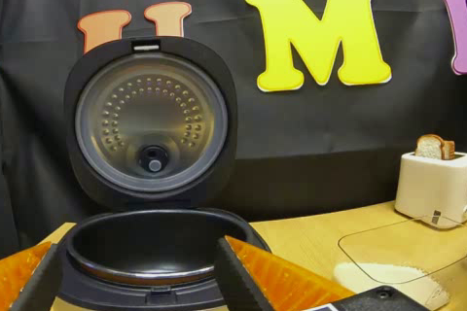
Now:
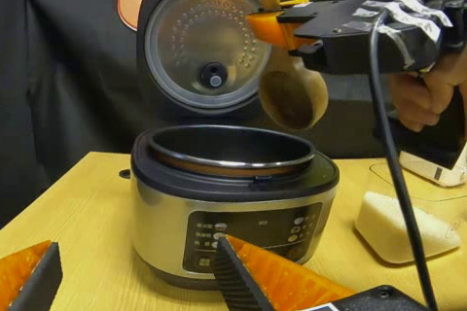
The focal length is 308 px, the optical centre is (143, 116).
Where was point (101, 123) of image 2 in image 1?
[77, 194]
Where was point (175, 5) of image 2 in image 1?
[104, 85]
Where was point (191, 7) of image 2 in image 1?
[121, 86]
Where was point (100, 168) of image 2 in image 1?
hidden
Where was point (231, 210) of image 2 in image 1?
out of view
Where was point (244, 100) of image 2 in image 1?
[192, 181]
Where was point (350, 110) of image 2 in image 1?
[336, 162]
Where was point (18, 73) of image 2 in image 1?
out of view
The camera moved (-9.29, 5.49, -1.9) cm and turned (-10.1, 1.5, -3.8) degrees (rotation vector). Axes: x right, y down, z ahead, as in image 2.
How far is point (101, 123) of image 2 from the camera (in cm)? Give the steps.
Same point in image 1: (77, 194)
Lens distortion: too large to triangulate
Depth ≈ 82.9 cm
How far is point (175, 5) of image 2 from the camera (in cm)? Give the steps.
Same point in image 1: (104, 85)
Lens distortion: too large to triangulate
Depth ≈ 36.9 cm
